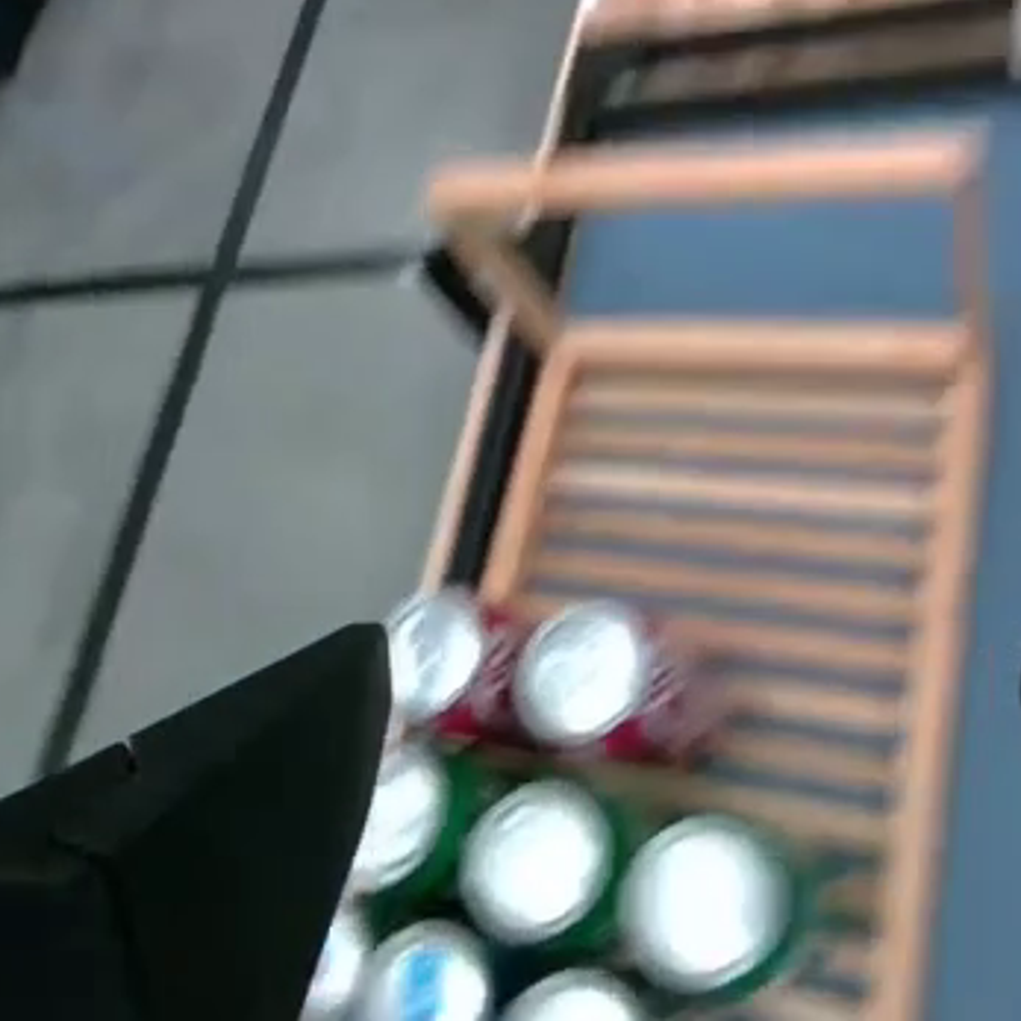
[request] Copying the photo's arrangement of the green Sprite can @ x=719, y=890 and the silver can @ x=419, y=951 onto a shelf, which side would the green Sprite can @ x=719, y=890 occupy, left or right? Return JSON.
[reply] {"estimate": "right"}
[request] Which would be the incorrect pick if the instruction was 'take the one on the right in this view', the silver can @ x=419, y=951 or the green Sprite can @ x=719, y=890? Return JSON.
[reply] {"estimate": "the silver can"}
